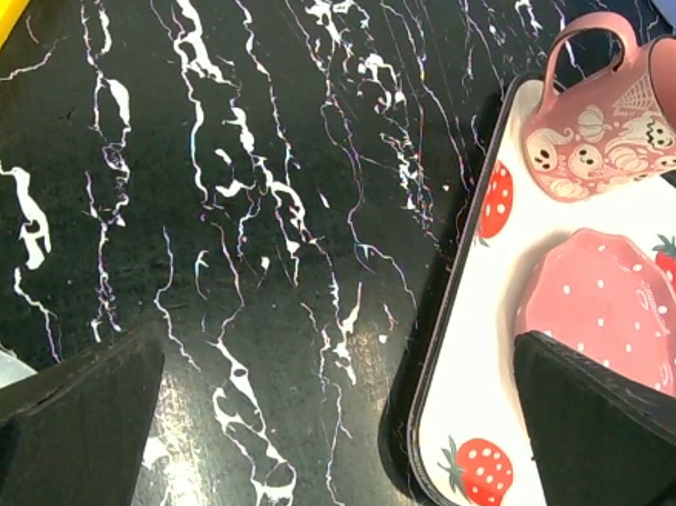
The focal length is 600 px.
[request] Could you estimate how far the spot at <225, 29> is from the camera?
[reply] About 38 cm
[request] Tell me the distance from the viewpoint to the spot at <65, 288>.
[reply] About 30 cm
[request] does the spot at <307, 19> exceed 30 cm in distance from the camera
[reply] Yes
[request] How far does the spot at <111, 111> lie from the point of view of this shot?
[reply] About 33 cm
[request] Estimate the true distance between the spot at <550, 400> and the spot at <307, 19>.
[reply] About 35 cm
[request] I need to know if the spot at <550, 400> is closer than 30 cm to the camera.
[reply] Yes
